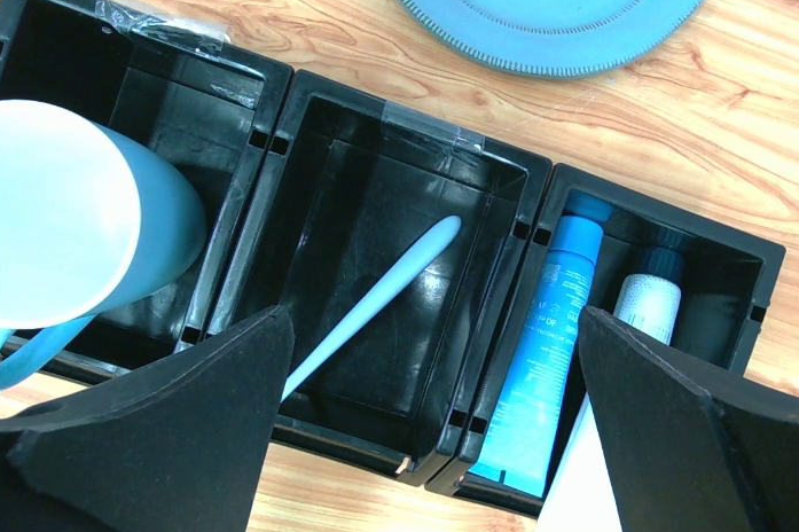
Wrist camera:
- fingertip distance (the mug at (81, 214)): 5.4 inches
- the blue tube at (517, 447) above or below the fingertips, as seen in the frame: below
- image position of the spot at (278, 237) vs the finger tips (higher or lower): higher
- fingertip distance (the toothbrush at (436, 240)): 5.2 inches
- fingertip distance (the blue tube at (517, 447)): 5.6 inches
